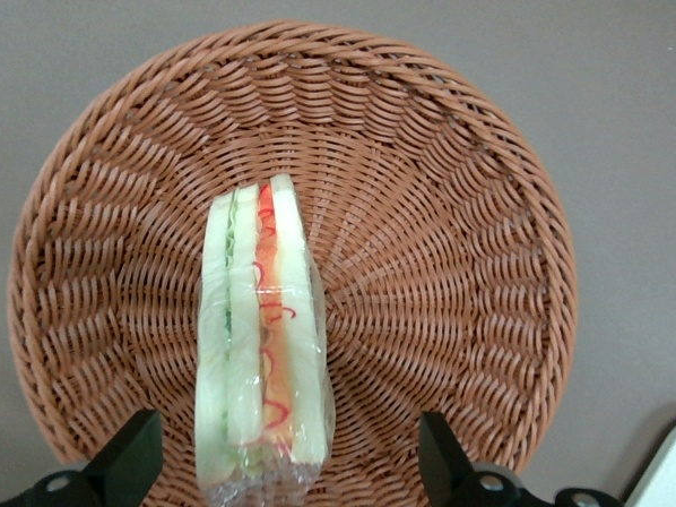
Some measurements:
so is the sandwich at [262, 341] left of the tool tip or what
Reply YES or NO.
YES.
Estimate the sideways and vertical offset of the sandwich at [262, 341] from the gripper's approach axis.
Left by 0.5 inches and up by 1.0 inches.
